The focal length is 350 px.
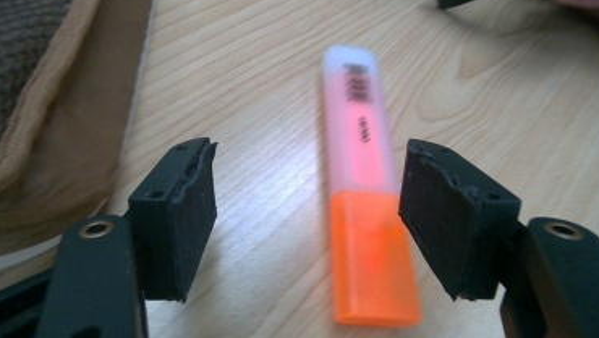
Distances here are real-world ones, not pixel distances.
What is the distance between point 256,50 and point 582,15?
22.3 centimetres

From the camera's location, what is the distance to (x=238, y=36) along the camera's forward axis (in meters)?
0.178

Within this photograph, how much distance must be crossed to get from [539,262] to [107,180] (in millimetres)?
118

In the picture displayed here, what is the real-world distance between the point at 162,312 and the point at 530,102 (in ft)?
0.638

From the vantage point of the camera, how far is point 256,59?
0.559 ft

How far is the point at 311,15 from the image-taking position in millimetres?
198

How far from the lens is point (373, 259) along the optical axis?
0.348ft

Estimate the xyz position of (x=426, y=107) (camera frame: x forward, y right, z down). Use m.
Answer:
(0.170, 0.060, -0.029)

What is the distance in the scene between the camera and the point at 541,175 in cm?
15.7

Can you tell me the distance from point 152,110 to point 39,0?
0.167 ft

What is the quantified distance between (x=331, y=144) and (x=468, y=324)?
0.077 m

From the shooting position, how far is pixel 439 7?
0.221 meters

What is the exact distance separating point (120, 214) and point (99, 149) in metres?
0.023

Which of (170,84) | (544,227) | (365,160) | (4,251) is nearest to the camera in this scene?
(544,227)

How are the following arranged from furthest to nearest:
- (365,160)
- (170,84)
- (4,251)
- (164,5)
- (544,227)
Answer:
(164,5)
(170,84)
(365,160)
(4,251)
(544,227)

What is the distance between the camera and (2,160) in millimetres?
79

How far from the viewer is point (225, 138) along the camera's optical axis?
0.464 ft

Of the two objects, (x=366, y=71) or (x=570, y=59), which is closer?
(x=366, y=71)

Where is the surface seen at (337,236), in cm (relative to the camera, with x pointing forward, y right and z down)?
(11.4, 1.2, 2.2)

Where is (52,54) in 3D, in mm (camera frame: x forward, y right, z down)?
(101, -73, -34)

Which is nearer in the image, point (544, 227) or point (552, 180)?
point (544, 227)

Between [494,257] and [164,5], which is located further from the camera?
[164,5]

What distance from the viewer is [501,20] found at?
0.738ft
